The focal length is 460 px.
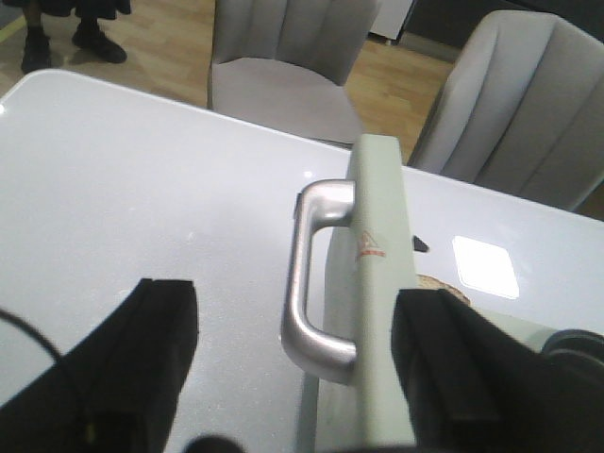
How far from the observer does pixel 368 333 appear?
8.96 inches

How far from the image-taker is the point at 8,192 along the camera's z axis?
1.691 feet

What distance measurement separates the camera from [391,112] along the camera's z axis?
2610mm

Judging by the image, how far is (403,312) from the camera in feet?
0.342

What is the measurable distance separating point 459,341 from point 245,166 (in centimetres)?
58.6

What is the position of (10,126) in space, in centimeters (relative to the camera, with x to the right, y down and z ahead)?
(-36.6, -9.8, 58.5)

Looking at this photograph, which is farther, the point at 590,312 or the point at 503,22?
the point at 503,22

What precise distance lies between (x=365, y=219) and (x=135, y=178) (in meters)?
0.389

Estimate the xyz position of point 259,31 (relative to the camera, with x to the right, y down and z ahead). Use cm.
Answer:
(-13.9, -55.2, 147.7)

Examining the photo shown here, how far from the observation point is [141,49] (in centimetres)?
231.6

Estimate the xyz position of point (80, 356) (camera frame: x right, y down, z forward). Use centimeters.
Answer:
(-3.9, 2.7, 8.3)

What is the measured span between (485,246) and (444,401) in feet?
2.164

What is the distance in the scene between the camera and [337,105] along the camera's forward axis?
1473 mm

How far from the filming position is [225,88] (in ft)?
4.464

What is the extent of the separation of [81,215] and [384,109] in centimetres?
228.0

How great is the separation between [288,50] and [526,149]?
0.808m

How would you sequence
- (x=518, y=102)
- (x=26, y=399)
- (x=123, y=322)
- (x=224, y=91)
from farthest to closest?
1. (x=224, y=91)
2. (x=518, y=102)
3. (x=123, y=322)
4. (x=26, y=399)

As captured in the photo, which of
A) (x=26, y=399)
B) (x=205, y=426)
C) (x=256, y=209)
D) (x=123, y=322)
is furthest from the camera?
(x=256, y=209)

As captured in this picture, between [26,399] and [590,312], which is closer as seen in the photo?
[26,399]

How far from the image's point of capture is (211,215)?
1.894 feet

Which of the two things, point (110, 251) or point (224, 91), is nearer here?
point (110, 251)

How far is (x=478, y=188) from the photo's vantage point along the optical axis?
79.4 centimetres

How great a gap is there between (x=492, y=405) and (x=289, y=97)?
1.398 meters
